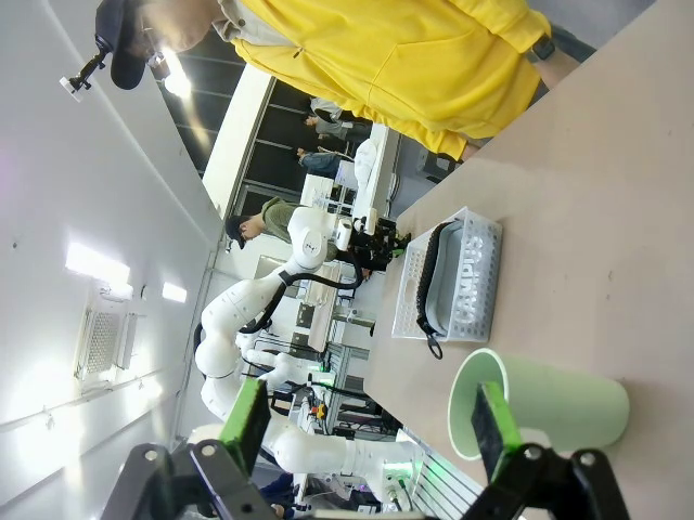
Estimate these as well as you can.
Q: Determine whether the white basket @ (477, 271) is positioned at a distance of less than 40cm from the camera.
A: No
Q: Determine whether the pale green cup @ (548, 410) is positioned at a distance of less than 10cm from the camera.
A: No
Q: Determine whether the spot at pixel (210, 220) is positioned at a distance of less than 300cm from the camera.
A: No
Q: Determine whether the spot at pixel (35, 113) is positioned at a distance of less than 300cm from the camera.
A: Yes
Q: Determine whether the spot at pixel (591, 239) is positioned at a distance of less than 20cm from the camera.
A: No
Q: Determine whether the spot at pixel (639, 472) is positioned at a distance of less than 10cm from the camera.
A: No
